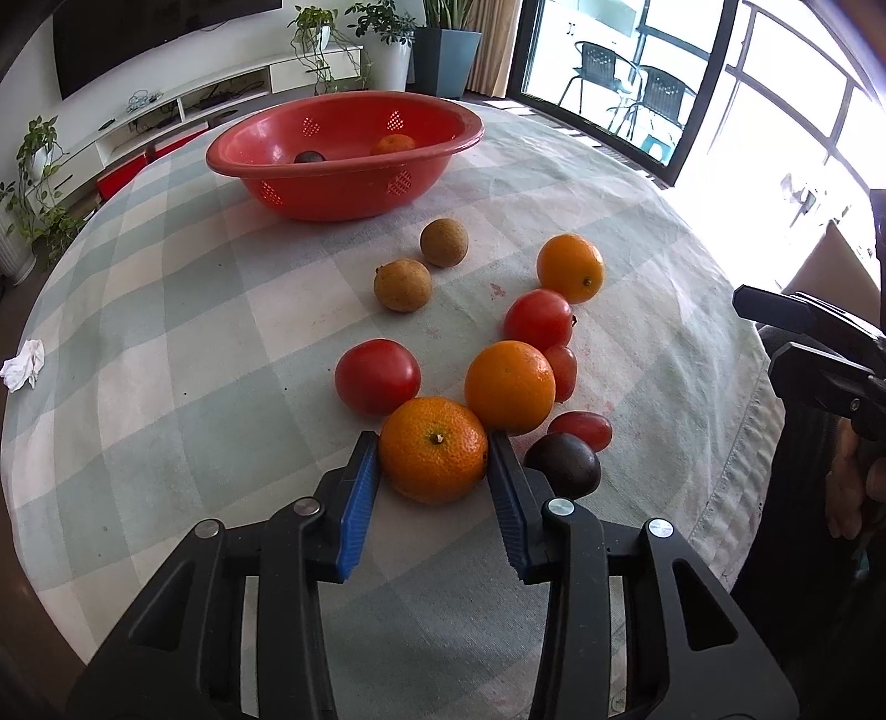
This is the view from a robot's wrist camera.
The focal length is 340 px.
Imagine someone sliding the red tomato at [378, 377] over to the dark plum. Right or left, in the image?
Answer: right
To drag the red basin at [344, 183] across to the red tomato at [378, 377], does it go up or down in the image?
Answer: down
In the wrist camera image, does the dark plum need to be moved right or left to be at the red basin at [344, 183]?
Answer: left
